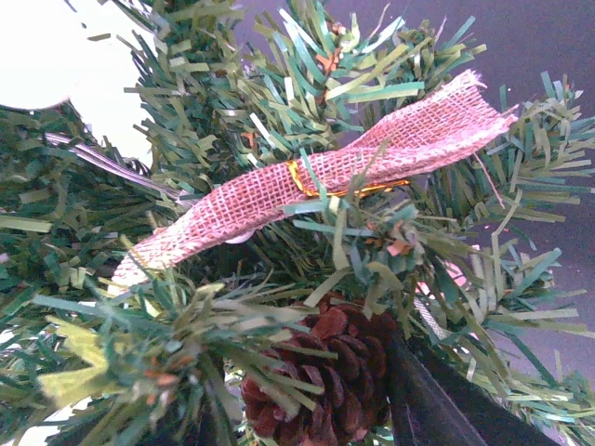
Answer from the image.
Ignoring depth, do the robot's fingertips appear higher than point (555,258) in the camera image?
No

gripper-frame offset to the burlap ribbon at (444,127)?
3.9 centimeters to the right, 5.2 centimeters up, 3.2 centimeters forward

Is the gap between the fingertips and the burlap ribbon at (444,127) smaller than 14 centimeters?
Yes

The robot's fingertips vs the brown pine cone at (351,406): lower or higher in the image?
Higher

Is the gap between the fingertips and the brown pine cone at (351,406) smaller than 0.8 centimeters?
No

